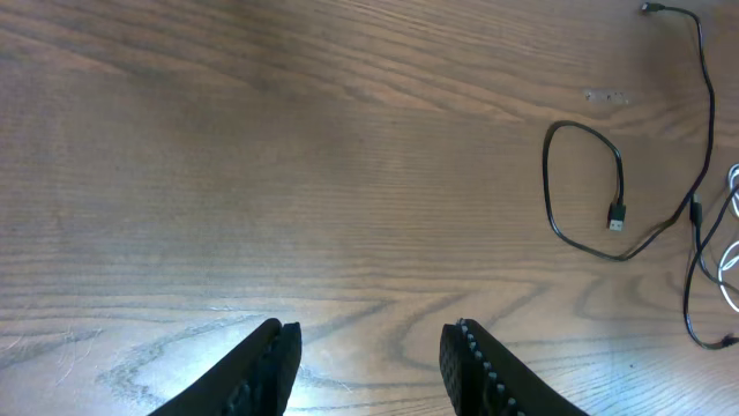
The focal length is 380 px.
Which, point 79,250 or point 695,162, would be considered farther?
point 695,162

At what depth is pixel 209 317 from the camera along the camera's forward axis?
11.04 inches

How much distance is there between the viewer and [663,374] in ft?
1.569

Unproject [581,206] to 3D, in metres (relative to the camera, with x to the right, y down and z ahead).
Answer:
(0.245, -0.003, 0.438)

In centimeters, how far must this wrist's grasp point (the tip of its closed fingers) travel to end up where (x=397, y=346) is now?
26.0

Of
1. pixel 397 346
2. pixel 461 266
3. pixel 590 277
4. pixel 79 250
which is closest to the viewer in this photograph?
pixel 79 250

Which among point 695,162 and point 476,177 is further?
point 695,162

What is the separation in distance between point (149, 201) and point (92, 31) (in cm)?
12.5

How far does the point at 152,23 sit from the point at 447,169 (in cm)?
27.3

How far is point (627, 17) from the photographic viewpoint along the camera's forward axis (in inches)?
19.36

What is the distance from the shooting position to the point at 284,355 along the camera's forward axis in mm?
94

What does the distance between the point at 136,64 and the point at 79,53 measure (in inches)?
1.37

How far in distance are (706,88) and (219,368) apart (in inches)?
29.33

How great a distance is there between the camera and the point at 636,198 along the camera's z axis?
18.84 inches

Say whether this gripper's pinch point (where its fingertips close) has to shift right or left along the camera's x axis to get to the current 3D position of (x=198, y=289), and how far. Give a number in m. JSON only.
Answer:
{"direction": "left", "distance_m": 0.129}

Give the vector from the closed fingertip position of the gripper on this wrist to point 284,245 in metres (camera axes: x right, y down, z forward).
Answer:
(-0.070, -0.004, 0.210)

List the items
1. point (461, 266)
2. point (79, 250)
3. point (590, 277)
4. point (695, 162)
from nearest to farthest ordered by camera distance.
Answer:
point (79, 250), point (461, 266), point (590, 277), point (695, 162)

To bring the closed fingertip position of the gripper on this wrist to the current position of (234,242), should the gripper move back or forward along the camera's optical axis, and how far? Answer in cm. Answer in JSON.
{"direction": "forward", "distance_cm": 19.5}

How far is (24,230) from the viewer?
24.1cm

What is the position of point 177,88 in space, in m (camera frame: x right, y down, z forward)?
(-0.147, -0.091, 0.280)

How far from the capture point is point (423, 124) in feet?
1.185

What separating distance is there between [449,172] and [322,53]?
0.530 ft

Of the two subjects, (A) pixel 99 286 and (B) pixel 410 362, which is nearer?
(A) pixel 99 286

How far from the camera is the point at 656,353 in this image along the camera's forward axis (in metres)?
0.476

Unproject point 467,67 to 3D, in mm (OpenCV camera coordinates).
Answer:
(97, -145, 385)

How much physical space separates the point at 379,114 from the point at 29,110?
0.832 ft

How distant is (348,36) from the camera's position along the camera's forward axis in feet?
1.103
